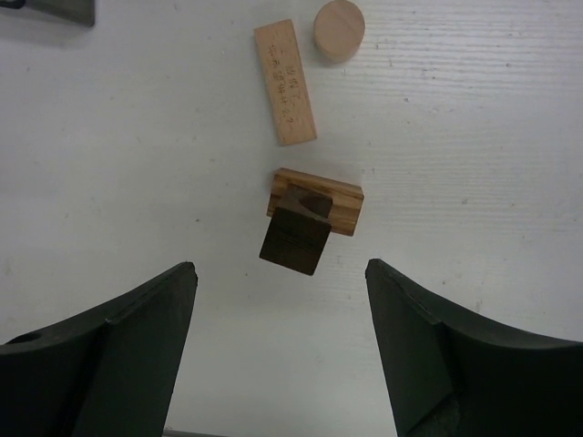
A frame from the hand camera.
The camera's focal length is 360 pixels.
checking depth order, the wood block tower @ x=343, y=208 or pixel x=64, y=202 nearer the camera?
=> I'd say the wood block tower @ x=343, y=208.
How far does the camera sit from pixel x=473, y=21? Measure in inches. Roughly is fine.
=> I'd say 9 in.
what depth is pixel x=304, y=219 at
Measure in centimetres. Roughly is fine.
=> It's roughly 18 cm from the lens.
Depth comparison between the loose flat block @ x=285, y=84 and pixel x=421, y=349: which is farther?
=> Farther: the loose flat block @ x=285, y=84
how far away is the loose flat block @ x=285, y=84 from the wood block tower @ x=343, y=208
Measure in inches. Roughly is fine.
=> Approximately 3 in.
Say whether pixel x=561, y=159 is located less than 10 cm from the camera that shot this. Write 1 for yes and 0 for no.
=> 0
